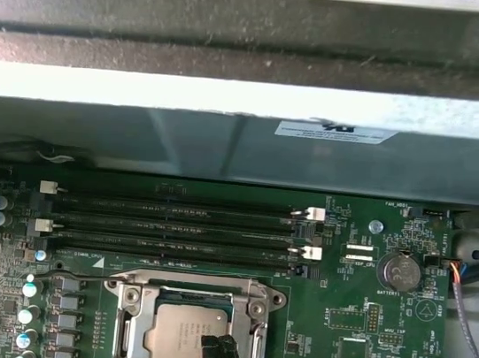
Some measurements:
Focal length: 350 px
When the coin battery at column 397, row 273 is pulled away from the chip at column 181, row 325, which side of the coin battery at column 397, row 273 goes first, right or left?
right
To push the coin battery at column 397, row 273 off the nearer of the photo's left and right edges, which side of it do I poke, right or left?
left
